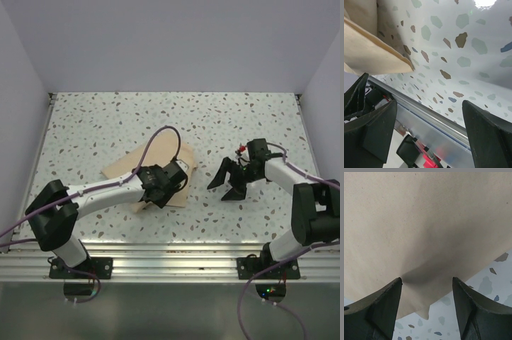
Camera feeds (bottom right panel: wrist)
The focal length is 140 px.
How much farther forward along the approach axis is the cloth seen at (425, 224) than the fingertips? 0.031 m.
